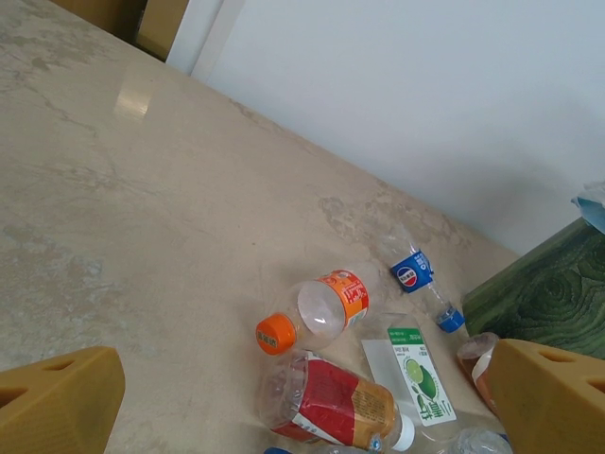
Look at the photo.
Would the centre of the photo get closer to the blue-labelled bottle at (416,270) if the blue-labelled bottle at (416,270) were nudged slightly rightward? No.
Split the photo with one vertical cut so the blue-labelled bottle at (416,270) and the orange-capped bottle at (317,308) land in different parts: is the blue-labelled bottle at (416,270) in the left or right part? Right.
